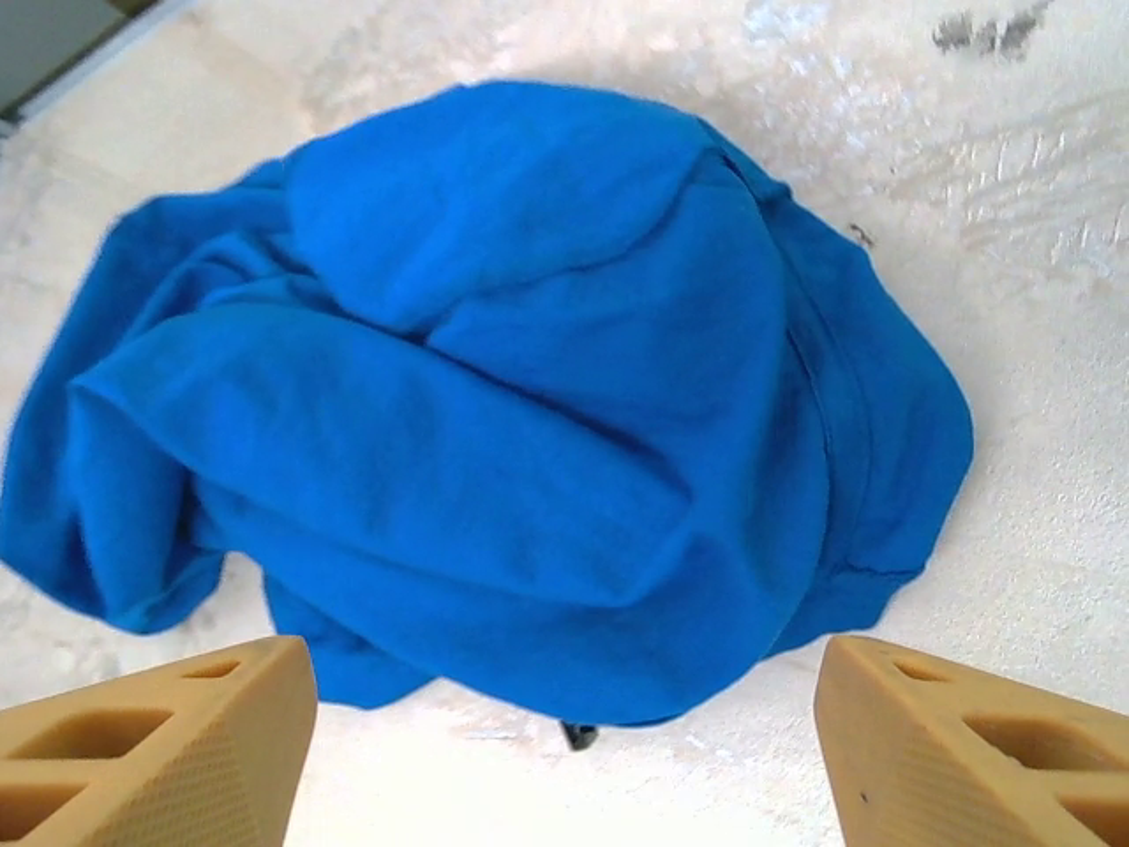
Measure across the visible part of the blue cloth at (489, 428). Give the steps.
Physical span ≈ 21.1 cm
Endpoints: (470, 686), (515, 84)
Span in the image = √((515 − 470)² + (686 − 84)²) = 604 px
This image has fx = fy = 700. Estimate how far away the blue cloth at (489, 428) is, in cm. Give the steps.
Depth = focal length × physical span / span in the image = 700 × 21.1 / 604 = 24.5 cm
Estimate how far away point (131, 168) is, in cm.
52.0
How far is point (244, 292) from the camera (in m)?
0.299
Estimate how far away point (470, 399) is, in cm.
23.2
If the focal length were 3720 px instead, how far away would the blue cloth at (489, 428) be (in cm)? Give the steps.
Depth = focal length × physical span / span in the image = 3720 × 21.1 / 604 = 130.0 cm
